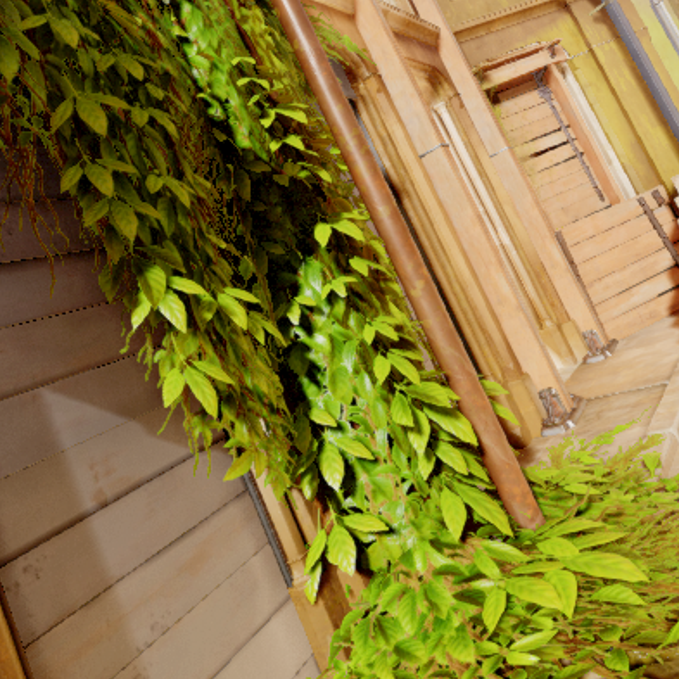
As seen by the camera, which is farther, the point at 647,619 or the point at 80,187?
the point at 647,619

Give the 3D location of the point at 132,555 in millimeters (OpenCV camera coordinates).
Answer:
(-859, 867, 2331)

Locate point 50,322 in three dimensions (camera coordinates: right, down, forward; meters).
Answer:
(-1.26, -0.08, 2.31)

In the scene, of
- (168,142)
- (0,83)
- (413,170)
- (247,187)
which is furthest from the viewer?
(413,170)

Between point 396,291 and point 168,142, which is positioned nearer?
point 168,142

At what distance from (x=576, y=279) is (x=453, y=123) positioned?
8.24 feet

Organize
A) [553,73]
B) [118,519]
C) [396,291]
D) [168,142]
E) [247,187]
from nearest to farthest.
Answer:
[118,519], [168,142], [247,187], [396,291], [553,73]

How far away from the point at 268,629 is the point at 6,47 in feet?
9.04

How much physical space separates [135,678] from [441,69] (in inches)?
277

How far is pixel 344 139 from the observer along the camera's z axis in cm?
296

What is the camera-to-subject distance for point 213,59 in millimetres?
2843

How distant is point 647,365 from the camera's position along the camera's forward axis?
238 inches

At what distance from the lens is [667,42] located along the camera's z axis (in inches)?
436

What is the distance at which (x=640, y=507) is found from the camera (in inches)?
131

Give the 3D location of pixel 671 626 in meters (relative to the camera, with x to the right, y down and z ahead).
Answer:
(1.19, 1.02, 2.28)

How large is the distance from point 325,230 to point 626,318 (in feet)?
19.4

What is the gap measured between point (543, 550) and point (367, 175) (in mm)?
2008

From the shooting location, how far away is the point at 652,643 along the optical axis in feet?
7.69

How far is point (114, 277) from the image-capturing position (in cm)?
202

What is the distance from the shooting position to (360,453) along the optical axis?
2859 millimetres

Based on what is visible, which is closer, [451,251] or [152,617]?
[152,617]

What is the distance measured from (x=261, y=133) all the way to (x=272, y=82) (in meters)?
0.60

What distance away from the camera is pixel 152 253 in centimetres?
213
